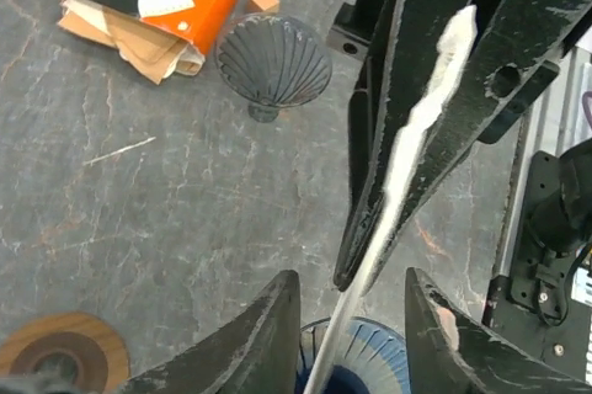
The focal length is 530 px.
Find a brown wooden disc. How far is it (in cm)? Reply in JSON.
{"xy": [67, 340], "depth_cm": 41.4}
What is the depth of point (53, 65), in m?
0.519
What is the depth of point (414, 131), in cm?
15.0
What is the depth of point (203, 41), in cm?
53.3
